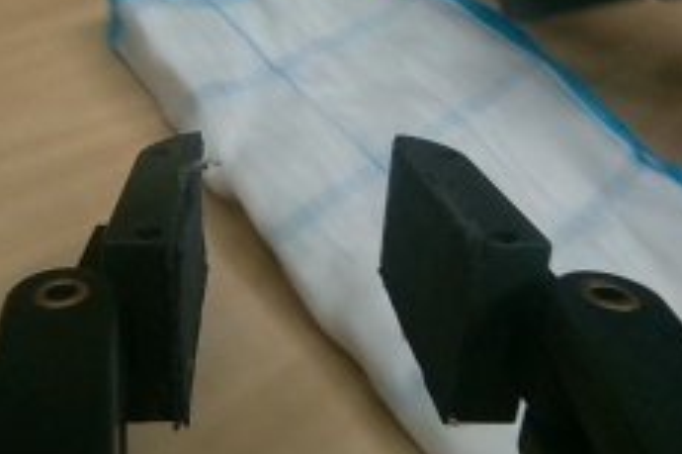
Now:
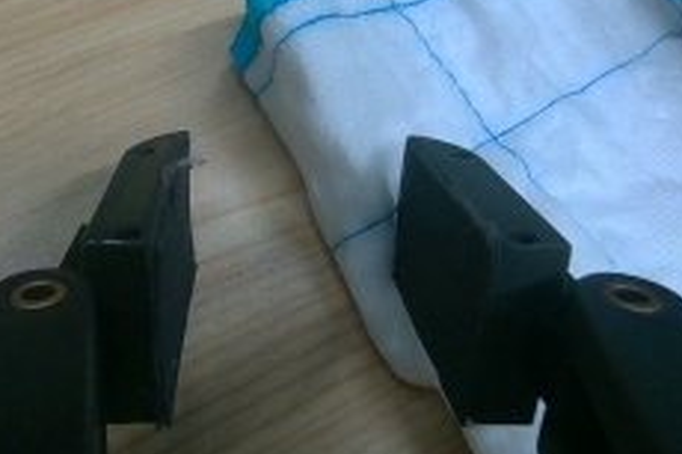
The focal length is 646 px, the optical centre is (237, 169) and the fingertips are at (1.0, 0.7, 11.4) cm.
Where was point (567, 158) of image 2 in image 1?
[316, 78]
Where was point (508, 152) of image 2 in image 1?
[276, 76]
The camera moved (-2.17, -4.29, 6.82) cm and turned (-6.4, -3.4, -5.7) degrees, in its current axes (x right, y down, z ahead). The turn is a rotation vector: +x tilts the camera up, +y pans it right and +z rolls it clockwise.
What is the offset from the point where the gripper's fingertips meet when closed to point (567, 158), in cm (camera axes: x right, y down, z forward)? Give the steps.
Match in image 1: (316, 78)
Lens distortion: small
With the camera's turn undone = (316, 78) rotated by (6.4, 3.4, 5.7) degrees = (370, 12)
Disparity in x = 370 - 567 = -197 px
Pixels from centre = 370 - 237 = 133 px
Depth = (focal length * move right - pixels from centre * move ahead) / disparity = (646 * (-2.17) - 133 * 6.82) / (-197) = (-1401.82 - 907.06) / (-197) = -2308.88 / (-197) = 11.7 cm
Right of the camera = (x - centre x) * depth / focal length = (567 - 237) * 11.7 / 646 = 6.0 cm
Down from the camera = (y - centre y) * depth / focal length = (158 - 169) * 11.7 / 646 = -0.2 cm
Offset = (right, down, depth) - fingertips = (6.0, -0.2, 11.7) - (1.0, 0.7, 11.4) = (5.0, -0.9, 0.3) cm
Is that point where the fingertips would close? no
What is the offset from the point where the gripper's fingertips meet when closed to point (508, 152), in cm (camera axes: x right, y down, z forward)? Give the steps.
Match in image 1: (276, 76)
Lens distortion: small
With the camera's turn undone = (276, 76) rotated by (6.4, 3.4, 5.7) degrees = (329, 7)
Disparity in x = 329 - 508 = -179 px
Pixels from centre = 329 - 237 = 92 px
Depth = (focal length * move right - pixels from centre * move ahead) / disparity = (646 * (-2.17) - 92 * 6.82) / (-179) = (-1401.82 - 627.44) / (-179) = -2029.26 / (-179) = 11.3 cm
Right of the camera = (x - centre x) * depth / focal length = (508 - 237) * 11.3 / 646 = 4.7 cm
Down from the camera = (y - centre y) * depth / focal length = (152 - 169) * 11.3 / 646 = -0.3 cm
Offset = (right, down, depth) - fingertips = (4.7, -0.3, 11.3) - (1.0, 0.7, 11.4) = (3.7, -1.0, -0.1) cm
Is that point where the fingertips would close? maybe
